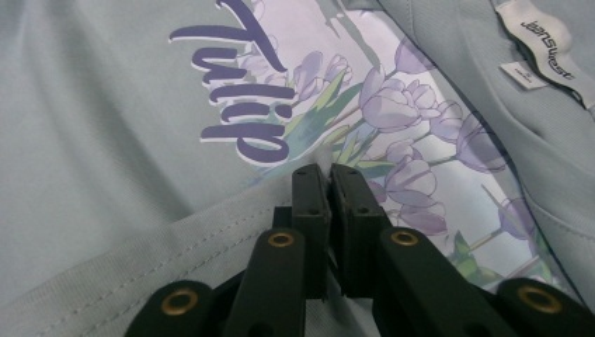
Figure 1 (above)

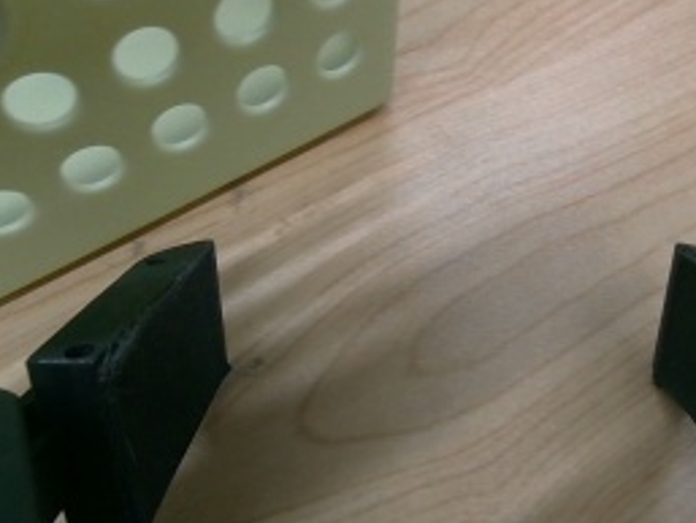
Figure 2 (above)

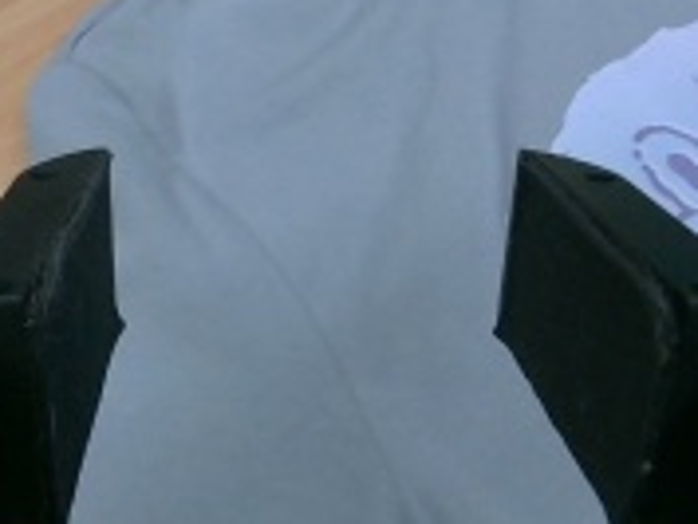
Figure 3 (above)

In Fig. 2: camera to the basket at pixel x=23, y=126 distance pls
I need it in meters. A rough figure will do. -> Maybe 0.09 metres.
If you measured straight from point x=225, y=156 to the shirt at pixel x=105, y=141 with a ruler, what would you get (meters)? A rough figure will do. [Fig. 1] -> I get 0.04 metres.
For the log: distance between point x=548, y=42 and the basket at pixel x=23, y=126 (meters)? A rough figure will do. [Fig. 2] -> 0.11 metres or so.
